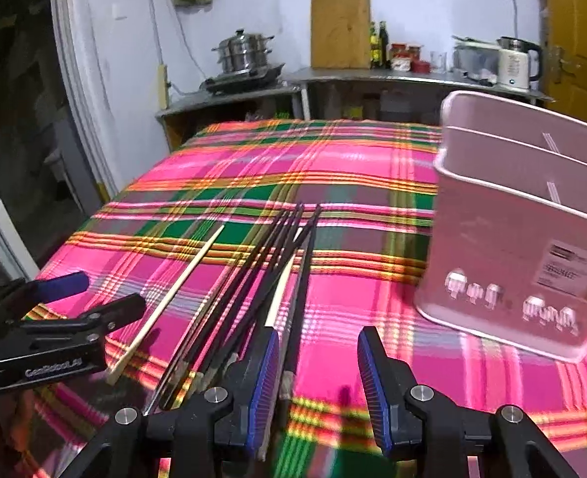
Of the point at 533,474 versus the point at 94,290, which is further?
the point at 94,290

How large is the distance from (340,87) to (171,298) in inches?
56.74

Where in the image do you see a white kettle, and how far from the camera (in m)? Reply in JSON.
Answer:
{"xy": [516, 62], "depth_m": 0.814}

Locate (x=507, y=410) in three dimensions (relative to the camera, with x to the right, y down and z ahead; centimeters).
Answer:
(5.6, 4.5, 5.6)

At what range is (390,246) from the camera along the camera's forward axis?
259mm

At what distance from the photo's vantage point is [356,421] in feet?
0.475

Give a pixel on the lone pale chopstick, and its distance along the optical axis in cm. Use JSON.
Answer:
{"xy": [166, 302], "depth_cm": 24.3}

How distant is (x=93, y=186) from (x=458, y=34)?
2.291m

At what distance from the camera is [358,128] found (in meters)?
0.538

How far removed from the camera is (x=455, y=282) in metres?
0.171

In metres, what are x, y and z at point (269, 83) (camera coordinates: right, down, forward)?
(-0.118, -0.710, 1.262)

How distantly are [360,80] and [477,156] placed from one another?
1098 mm

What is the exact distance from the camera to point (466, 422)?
2.39 inches

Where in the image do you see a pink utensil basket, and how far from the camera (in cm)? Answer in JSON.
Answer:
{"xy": [540, 235], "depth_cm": 11.7}

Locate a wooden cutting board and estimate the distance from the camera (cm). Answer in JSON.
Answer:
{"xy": [340, 32], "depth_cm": 128.0}

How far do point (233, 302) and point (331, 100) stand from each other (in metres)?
1.420

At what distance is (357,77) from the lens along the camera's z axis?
1.078 metres

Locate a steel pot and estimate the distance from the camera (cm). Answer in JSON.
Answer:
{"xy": [241, 49], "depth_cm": 121.4}

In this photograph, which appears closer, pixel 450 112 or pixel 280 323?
pixel 450 112

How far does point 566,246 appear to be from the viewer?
109 mm

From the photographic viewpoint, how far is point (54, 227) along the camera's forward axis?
79.92 inches

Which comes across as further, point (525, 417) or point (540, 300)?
point (540, 300)
